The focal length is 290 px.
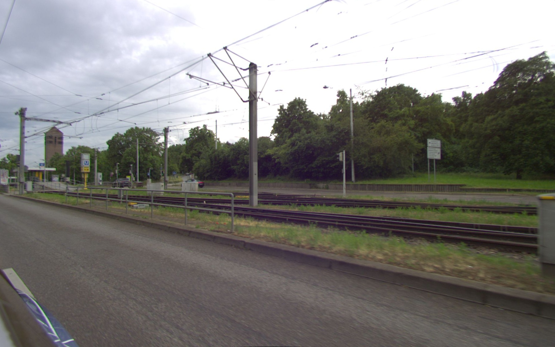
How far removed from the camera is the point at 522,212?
1161cm

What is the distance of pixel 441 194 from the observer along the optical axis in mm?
23825

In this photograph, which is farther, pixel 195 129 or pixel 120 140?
pixel 120 140

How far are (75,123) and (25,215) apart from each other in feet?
65.6

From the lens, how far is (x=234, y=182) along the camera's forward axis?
43.7 meters

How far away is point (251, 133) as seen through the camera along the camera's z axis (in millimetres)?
15171

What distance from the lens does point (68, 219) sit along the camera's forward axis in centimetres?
1085

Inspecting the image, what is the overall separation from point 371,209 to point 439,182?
15.3 m

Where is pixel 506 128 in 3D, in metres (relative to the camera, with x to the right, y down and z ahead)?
(21.79, -4.01, 27.00)

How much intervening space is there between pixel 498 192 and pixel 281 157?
2224 cm

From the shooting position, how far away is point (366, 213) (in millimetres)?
11640

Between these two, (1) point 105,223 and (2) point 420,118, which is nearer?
(1) point 105,223

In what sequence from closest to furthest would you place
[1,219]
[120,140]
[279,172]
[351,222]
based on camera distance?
[351,222]
[1,219]
[279,172]
[120,140]

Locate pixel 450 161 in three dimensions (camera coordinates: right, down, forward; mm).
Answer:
(25522, -1599, 41467)

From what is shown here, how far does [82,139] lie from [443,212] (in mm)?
33860

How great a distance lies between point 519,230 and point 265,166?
3359cm

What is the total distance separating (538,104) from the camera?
26097 mm

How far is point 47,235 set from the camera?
7.76 metres

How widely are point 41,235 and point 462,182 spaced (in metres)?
28.4

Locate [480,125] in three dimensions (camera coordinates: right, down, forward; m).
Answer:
(20.48, -4.46, 28.47)

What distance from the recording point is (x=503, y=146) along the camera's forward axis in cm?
2690

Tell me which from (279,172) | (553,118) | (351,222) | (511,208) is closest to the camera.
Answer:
(351,222)

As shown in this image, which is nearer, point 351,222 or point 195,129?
point 351,222
